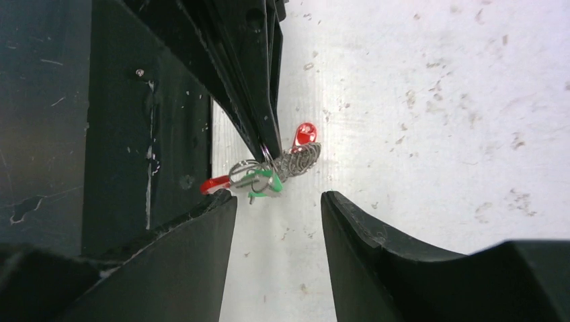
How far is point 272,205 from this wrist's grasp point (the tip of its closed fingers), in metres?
0.17

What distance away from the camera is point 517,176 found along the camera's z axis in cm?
32.9

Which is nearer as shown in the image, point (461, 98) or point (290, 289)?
point (290, 289)

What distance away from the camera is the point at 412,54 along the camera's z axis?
1.111ft

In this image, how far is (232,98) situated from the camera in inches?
5.56

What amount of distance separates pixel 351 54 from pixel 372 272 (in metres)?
0.31

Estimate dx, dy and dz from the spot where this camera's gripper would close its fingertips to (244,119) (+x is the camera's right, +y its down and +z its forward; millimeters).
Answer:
(-17, -39, 0)

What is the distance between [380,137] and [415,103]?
59 mm

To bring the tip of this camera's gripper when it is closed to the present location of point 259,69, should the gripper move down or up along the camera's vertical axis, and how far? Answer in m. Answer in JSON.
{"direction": "up", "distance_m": 0.060}

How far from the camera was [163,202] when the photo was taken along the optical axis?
31.3cm

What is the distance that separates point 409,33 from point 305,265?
0.958 feet

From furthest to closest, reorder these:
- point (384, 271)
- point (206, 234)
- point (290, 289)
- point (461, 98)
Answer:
point (461, 98), point (290, 289), point (206, 234), point (384, 271)

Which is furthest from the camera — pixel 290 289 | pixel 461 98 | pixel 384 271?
pixel 461 98

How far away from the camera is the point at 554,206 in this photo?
32.8 centimetres

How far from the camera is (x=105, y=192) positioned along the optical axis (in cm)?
31.2

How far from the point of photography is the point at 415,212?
32.2 cm

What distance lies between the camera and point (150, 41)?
12.89 inches

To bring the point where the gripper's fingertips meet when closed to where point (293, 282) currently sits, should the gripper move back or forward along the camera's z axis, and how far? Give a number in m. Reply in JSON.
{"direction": "forward", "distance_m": 0.162}

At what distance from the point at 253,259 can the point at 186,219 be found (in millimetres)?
228

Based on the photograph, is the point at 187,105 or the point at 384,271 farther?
the point at 187,105

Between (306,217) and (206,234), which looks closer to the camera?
(206,234)

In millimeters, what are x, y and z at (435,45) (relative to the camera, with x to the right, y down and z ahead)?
(180, -135, 341)

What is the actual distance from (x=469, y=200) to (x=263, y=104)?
293mm

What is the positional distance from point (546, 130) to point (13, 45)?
615 millimetres

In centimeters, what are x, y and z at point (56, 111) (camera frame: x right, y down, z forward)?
(-25.0, -5.4, 31.8)

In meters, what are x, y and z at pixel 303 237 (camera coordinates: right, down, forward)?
(0.022, 0.084, 0.315)

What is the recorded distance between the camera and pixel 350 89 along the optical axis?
33.2 centimetres
